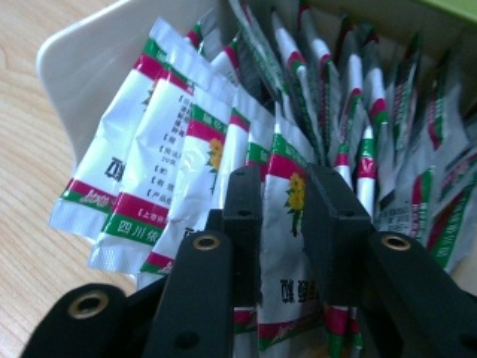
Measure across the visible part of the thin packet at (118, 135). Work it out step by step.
Physical size ≈ 8.2 cm
Endpoints: (70, 232), (172, 28)
Size in the image = √((172 − 70)² + (232 − 28)²) = 228 px
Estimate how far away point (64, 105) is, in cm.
10.4
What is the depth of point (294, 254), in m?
0.106
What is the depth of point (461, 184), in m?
0.098
